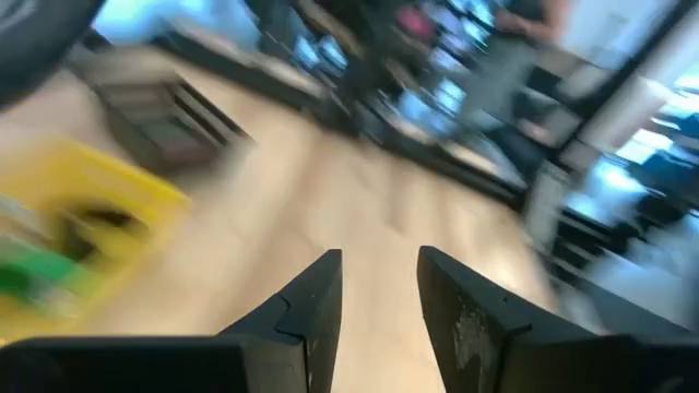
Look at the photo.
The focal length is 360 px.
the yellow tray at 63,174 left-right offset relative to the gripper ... left: 24.1cm
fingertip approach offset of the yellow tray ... 17.2cm
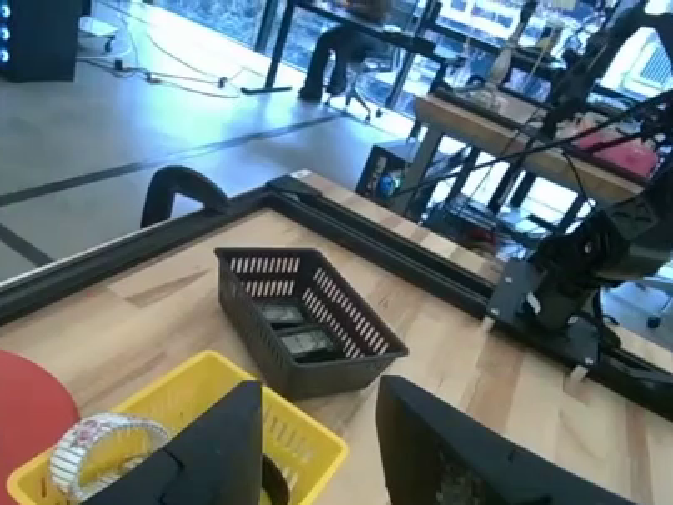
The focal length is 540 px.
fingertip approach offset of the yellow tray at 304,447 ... 18.9cm
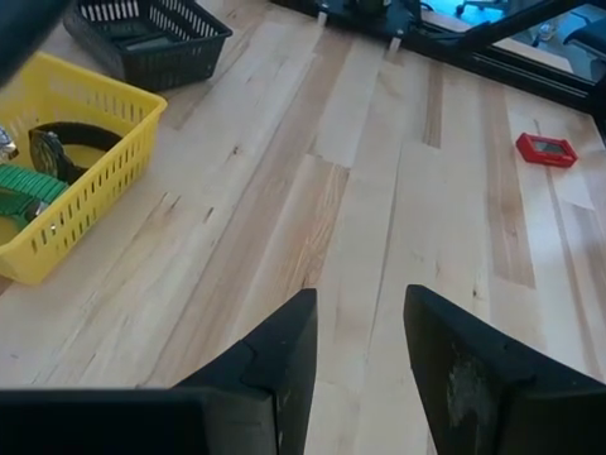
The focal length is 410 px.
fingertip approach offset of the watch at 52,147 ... 17.2cm
